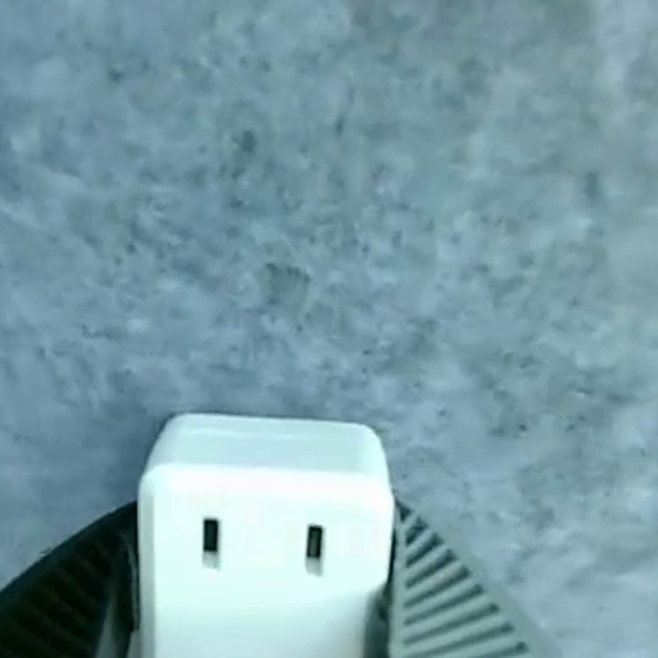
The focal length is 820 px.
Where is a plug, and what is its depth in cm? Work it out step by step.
Location: (265, 516)
Edges: (142, 608), (368, 621)
Span in the image = √((368 - 142)² + (621 - 608)²) = 226 px
Actual span ≈ 3.1 cm
Distance = focal length · actual span / span in the image = 820 · 3.1 / 226 = 11.2 cm
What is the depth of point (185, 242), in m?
0.11
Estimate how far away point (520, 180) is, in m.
0.11
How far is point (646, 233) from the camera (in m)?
0.11
